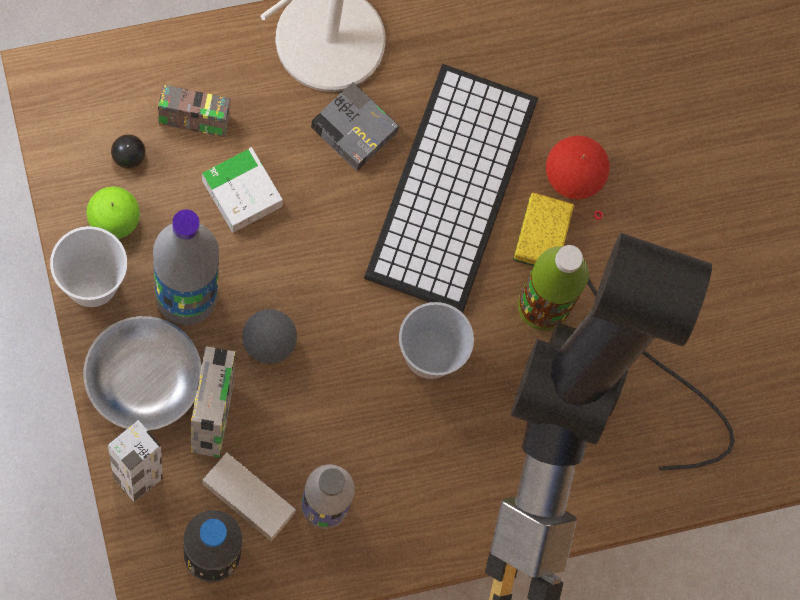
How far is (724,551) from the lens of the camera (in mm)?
3525

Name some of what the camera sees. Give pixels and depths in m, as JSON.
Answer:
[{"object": "ball", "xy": [269, 336], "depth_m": 2.816}, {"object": "keyboard", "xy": [451, 188], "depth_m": 2.940}]

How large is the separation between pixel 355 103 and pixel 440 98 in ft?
0.36

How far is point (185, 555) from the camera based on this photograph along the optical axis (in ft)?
8.98

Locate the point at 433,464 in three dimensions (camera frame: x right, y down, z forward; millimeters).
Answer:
(41, 200, 2859)

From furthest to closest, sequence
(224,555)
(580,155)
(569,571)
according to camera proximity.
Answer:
(569,571) > (580,155) > (224,555)

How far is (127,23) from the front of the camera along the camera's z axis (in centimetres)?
366.8

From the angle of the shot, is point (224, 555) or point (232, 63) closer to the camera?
point (224, 555)

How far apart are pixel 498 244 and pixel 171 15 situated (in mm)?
957

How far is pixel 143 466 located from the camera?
2.67m

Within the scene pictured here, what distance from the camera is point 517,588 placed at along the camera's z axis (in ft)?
11.43

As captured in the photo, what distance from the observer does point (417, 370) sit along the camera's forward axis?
9.254 feet

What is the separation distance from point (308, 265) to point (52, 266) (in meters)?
0.32

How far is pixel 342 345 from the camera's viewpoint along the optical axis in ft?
9.48

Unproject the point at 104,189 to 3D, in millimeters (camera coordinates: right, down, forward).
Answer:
(-361, -135, 2865)

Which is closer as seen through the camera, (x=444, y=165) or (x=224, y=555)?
(x=224, y=555)

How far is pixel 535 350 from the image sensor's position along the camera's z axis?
2.44m

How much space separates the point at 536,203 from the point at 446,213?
0.371ft
